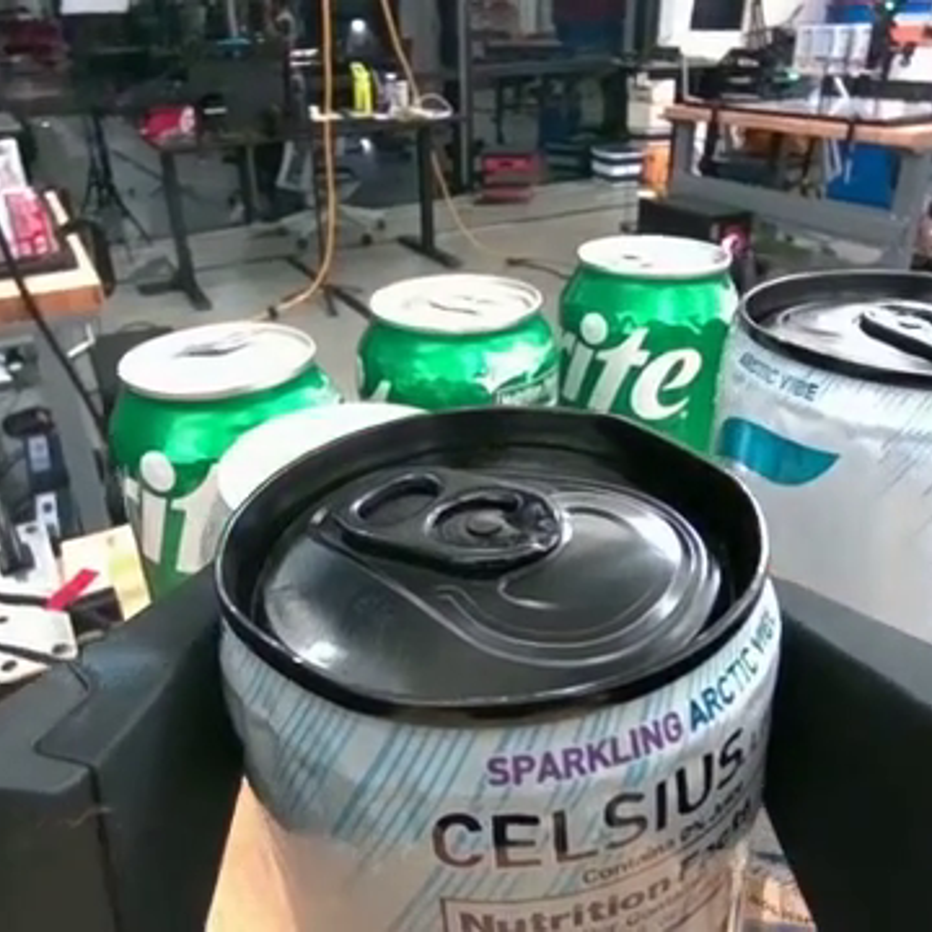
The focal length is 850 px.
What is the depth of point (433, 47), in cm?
446.2
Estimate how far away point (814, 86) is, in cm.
316.5
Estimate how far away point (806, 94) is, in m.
3.185
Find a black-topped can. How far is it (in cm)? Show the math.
Position in the image: (500, 643)
Opposite edges: (223, 670), (775, 670)
Apparent size = 775 - 223 = 552 px
Actual size: about 5.1 cm
Distance from the camera = focal length * actual size / apparent size = 850 * 5.1 / 552 = 7.9 cm
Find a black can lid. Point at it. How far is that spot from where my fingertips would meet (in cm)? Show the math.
Where the fingertips would meet: pixel (510, 601), depth: about 10.9 cm
Black can lid: pixel (482, 583), depth: about 8.0 cm
Forward = object depth - fingertip depth = 8.0 - 10.9 = -2.9 cm
Right of the fingertips: about -0.5 cm
Down from the fingertips: about -0.7 cm
Straight-line distance = sqrt(forward^2 + right^2 + down^2) = sqrt((-2.9)^2 + (-0.5)^2 + (-0.7)^2) = 3.0 cm
